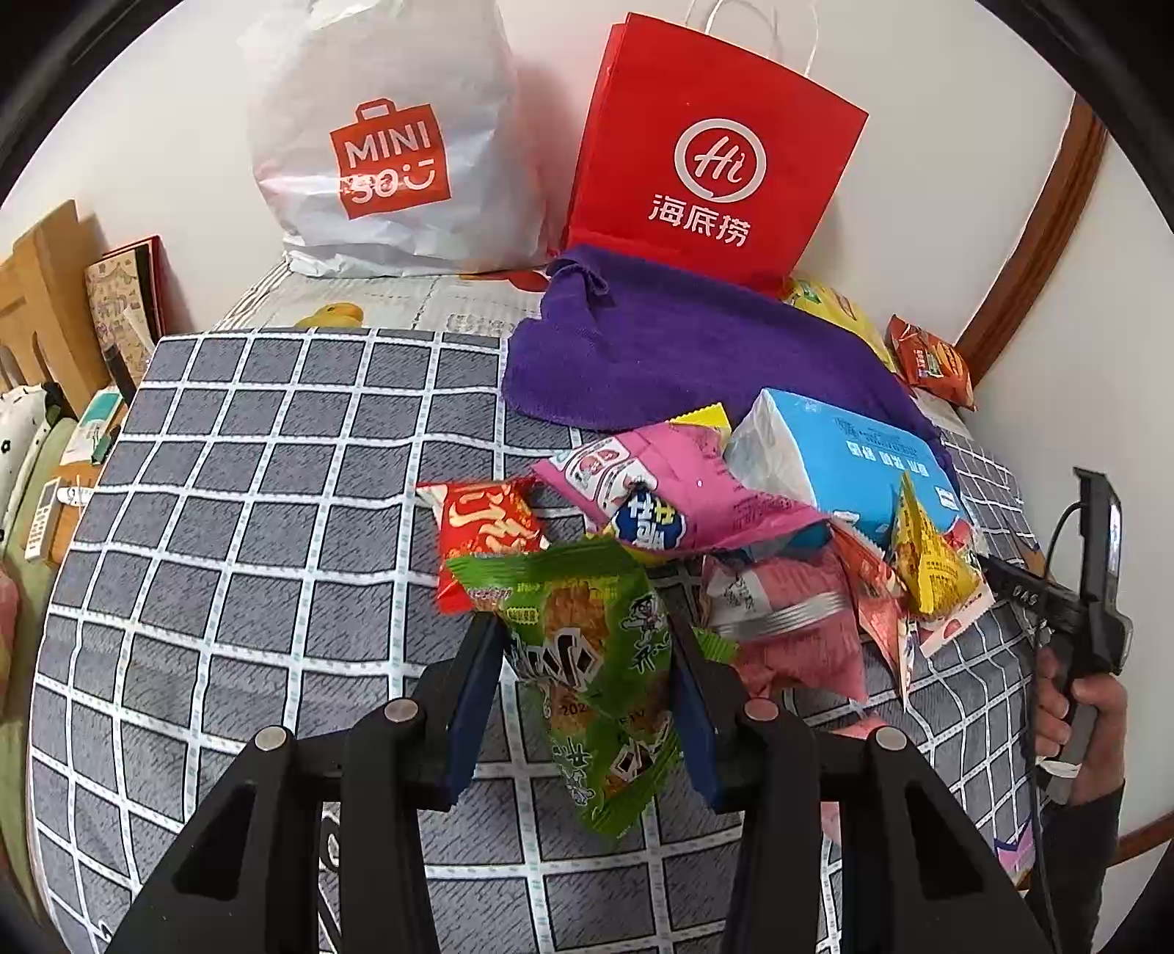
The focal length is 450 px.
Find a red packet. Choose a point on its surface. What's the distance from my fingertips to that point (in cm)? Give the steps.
Where the fingertips would meet: pixel (578, 628), depth ≈ 13.1 cm
Red packet: pixel (488, 522), depth ≈ 17.5 cm
Forward = object depth - fingertip depth = 17.5 - 13.1 = 4.4 cm
Right of the fingertips ≈ -3.5 cm
Down from the fingertips ≈ -3.0 cm
Total distance = √(forward² + right² + down²) = √(4.4² + (-3.5)² + (-3.0)²) = 6.4 cm
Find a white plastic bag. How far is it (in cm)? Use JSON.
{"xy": [389, 147], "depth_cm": 23.5}
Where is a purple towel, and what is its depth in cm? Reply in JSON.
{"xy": [683, 353], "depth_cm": 32.9}
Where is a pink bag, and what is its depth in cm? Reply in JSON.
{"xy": [683, 492], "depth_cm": 16.2}
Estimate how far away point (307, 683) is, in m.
0.139
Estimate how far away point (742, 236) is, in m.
0.348
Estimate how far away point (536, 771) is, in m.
0.138
